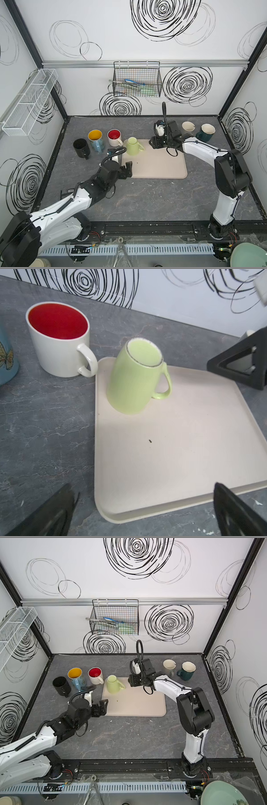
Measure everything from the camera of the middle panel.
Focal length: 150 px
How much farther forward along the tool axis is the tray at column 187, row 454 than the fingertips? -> Approx. 14.6cm
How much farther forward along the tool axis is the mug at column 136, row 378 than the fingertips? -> Approx. 14.3cm
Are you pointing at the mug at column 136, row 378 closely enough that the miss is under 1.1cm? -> No
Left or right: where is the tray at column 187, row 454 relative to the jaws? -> Right
